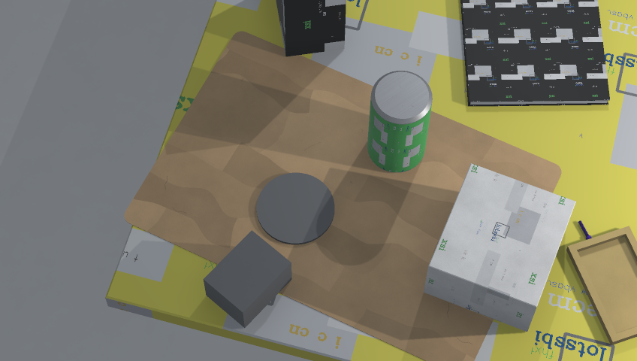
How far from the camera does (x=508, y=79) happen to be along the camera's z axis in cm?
166.0

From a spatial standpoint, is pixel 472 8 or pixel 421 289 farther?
pixel 472 8

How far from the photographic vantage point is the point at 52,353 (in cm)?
251.5

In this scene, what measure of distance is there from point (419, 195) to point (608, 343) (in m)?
0.264

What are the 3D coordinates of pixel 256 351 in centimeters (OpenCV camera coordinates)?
(-11.0, 30.2, 251.8)

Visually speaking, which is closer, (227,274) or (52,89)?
(227,274)

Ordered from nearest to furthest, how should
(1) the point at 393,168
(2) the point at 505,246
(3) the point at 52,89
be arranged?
(2) the point at 505,246 → (1) the point at 393,168 → (3) the point at 52,89

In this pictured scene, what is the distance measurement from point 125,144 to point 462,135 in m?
1.191

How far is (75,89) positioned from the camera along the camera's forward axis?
275.7 cm

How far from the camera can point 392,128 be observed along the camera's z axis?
1.521 meters

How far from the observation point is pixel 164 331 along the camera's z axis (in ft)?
8.316

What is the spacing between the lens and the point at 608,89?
165.4cm

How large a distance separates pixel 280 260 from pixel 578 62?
44.0cm

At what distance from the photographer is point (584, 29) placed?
5.547 ft

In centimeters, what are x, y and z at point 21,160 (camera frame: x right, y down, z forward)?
(-56.1, -3.8, 268.7)

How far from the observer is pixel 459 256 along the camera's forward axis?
149.0 centimetres

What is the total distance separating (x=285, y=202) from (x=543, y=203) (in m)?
0.288
